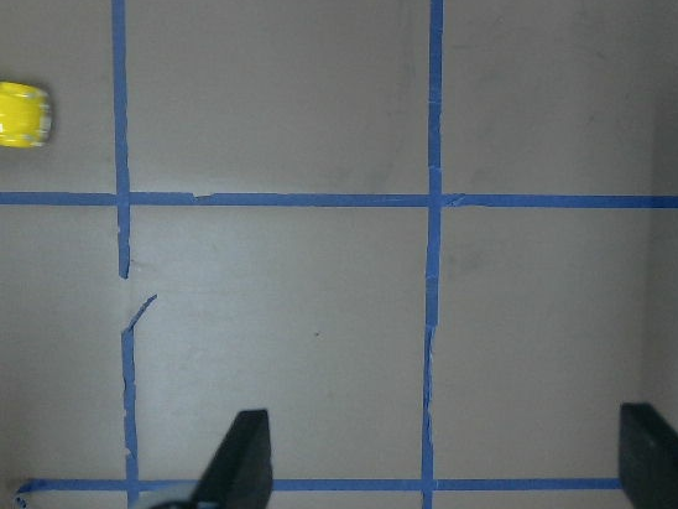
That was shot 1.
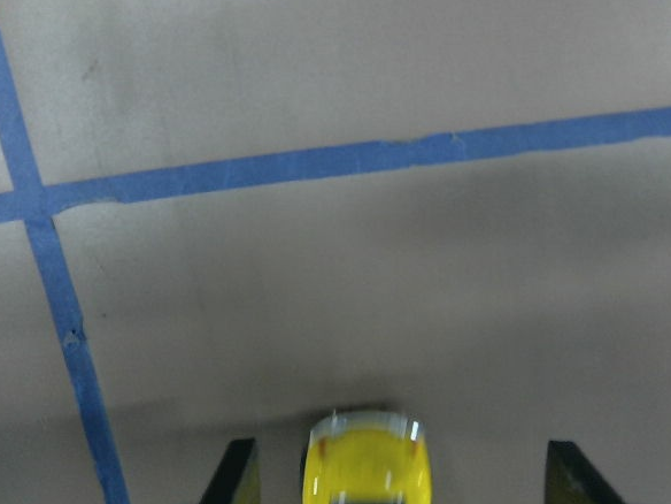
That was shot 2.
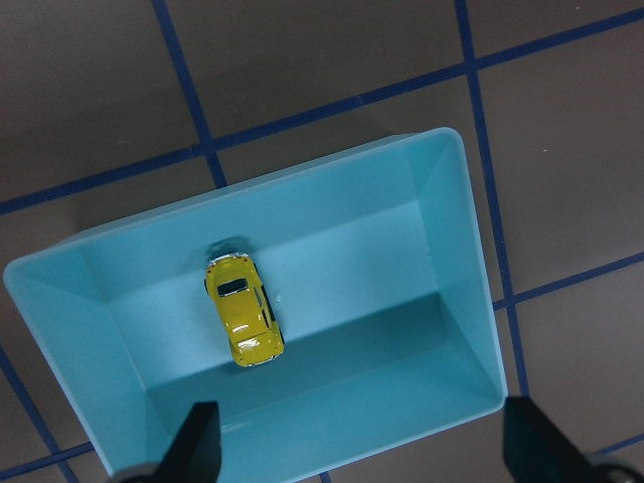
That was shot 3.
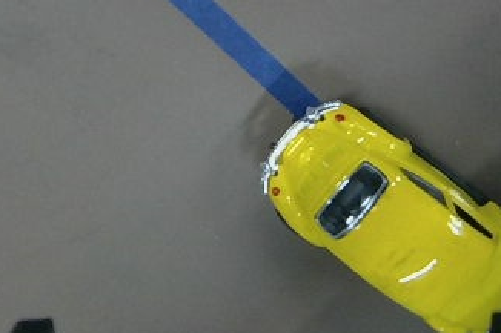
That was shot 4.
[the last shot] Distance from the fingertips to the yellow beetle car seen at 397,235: 7.9 cm.
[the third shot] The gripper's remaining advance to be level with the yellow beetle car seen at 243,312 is 23.9 cm.
